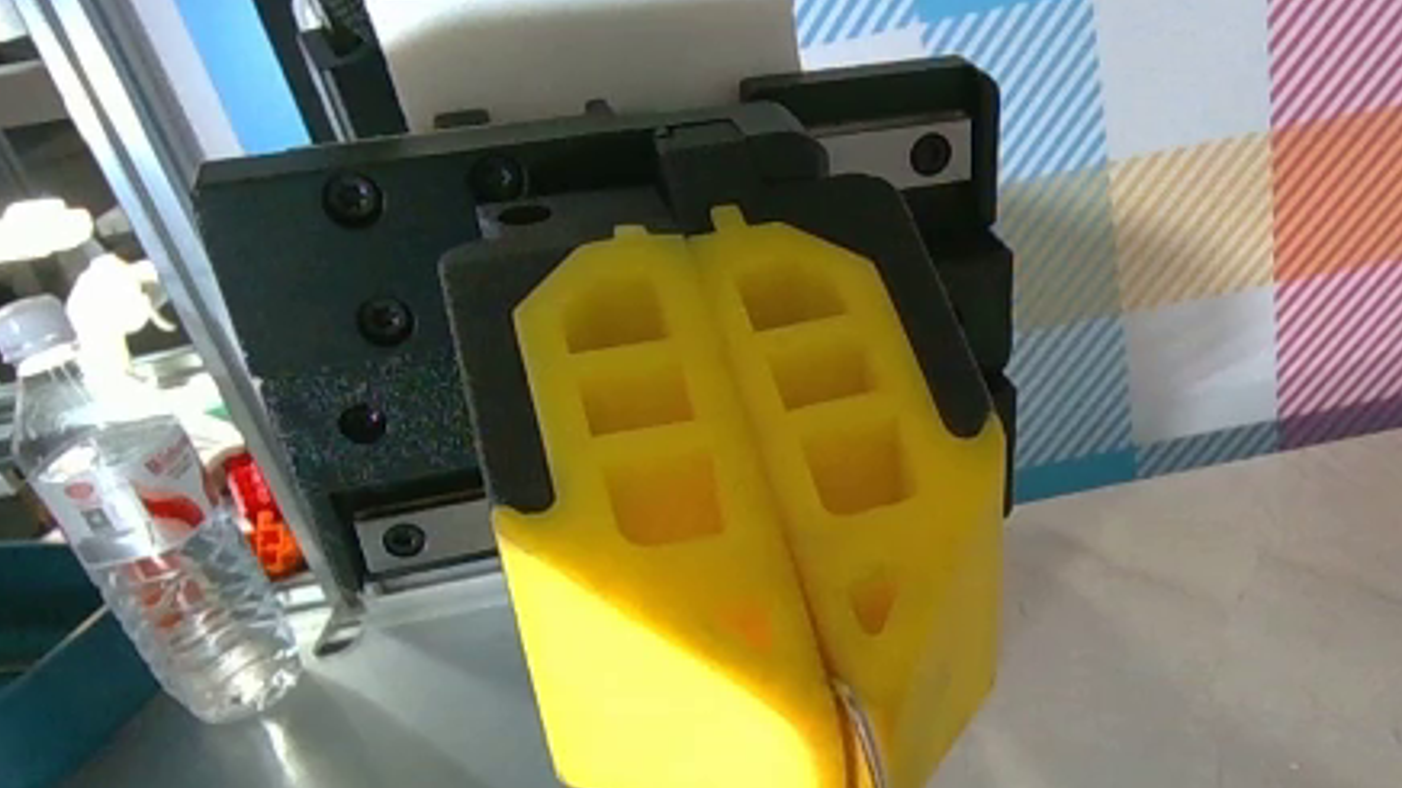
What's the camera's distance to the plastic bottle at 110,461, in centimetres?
I'd say 59.6 centimetres.

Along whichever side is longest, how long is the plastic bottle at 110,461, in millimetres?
230 millimetres end to end.

